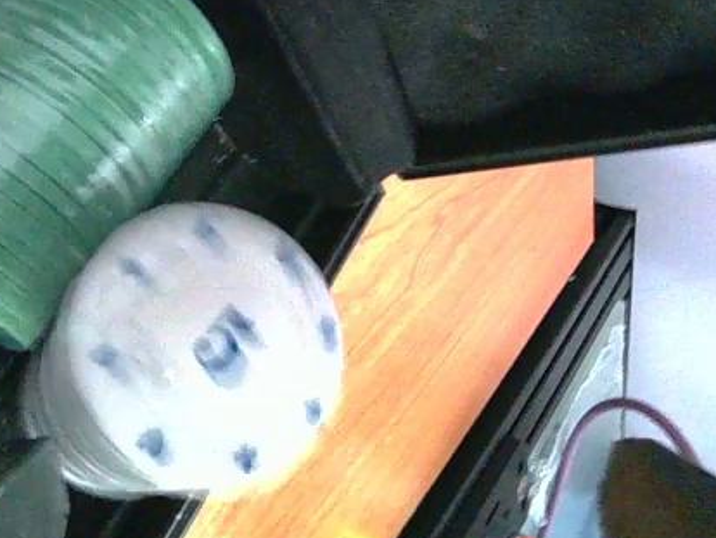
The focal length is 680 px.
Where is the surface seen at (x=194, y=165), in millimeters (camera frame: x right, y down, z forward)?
(-38, -24, 156)

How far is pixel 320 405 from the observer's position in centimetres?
10.7

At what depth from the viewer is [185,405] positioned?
0.312 feet

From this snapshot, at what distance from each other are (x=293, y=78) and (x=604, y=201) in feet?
1.40

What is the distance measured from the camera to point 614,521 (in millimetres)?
98

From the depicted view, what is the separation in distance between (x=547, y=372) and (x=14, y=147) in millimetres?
383

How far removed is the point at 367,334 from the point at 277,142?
103 millimetres

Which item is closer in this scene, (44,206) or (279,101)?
(44,206)

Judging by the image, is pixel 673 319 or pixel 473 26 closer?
pixel 473 26

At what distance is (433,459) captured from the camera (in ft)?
1.03

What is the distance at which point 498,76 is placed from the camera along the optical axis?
0.530 feet

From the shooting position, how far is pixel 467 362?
324 mm

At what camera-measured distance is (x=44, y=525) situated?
0.10 meters

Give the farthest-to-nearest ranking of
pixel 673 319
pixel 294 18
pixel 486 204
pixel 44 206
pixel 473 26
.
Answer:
pixel 673 319, pixel 486 204, pixel 473 26, pixel 294 18, pixel 44 206

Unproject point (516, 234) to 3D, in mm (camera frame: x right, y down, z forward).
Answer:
(78, -17, 339)

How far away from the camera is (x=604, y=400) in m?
0.53

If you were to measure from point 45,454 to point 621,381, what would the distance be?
56.9 centimetres

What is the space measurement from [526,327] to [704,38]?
0.820ft

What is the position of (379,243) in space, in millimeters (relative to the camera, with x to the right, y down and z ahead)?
(7, -9, 238)

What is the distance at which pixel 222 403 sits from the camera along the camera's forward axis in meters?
0.10

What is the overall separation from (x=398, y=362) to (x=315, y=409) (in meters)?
0.17

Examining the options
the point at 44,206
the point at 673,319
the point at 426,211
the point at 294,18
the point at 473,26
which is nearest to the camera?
the point at 44,206
